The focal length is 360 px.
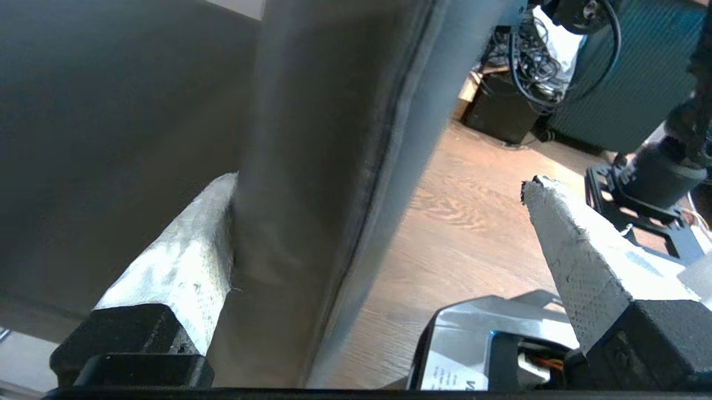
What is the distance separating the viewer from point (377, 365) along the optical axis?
0.77 metres

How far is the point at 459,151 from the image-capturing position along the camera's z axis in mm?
1519

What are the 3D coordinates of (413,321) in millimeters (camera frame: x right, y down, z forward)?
(138, 283, 864)

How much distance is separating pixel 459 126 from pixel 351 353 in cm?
118.4

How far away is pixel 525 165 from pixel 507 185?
0.23 metres

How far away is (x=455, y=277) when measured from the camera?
1000mm

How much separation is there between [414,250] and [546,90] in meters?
0.94

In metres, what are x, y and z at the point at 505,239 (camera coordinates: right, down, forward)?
(0.490, 0.115, 1.176)

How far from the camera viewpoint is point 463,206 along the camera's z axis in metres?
1.25

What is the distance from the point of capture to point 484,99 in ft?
4.79

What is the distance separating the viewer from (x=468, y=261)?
41.70 inches

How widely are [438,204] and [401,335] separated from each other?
52.3cm

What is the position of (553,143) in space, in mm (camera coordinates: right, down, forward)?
(962, -296, 1748)

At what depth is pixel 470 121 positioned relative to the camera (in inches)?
61.49

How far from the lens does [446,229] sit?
3.734ft

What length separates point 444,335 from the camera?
23.49 inches
